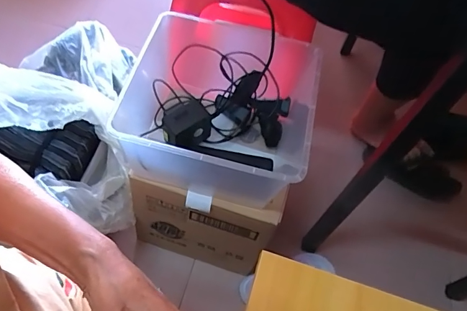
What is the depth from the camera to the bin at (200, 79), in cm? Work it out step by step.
Edge pixels: (121, 90), (312, 132)
Physical size across the view ≈ 34.7 cm
Size in the image = √((312 − 121)² + (132 − 90)²) = 196 px
Focal length ≈ 390 px
Distance from the camera = focal length × physical size / size in the image = 390 × 34.7 / 196 = 69.0 cm
